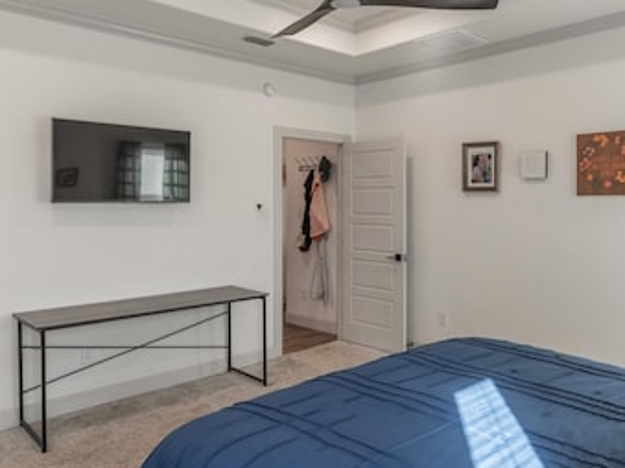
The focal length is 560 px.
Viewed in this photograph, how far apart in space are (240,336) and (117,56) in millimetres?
2408

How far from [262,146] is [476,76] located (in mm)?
1918

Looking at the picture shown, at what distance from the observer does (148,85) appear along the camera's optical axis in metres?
4.19

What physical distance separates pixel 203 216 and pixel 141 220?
20.2 inches

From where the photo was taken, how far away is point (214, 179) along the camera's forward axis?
4.59 m

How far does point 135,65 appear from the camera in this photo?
13.5 feet

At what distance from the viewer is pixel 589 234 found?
3.84 meters

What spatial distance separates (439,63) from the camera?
4.75 meters

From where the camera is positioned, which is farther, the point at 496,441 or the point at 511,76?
the point at 511,76

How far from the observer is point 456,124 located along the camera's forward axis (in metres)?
4.67

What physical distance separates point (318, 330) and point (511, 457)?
4567 mm

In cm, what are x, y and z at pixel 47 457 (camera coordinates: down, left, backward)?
(122, 145, -331)

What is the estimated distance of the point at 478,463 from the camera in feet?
5.29

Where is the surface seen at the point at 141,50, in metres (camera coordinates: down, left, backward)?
(-1.36, 1.25, -4.13)

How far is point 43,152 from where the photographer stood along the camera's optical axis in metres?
3.74

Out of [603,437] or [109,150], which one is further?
[109,150]

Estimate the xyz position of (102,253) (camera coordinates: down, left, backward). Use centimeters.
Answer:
(12, 145, -404)

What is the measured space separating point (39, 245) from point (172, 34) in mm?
1769

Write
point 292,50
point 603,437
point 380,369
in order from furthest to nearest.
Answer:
point 292,50, point 380,369, point 603,437

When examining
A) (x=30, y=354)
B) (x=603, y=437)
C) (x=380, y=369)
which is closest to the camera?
(x=603, y=437)

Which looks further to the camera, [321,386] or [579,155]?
[579,155]

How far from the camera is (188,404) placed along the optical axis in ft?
13.3

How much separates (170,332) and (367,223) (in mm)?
2005
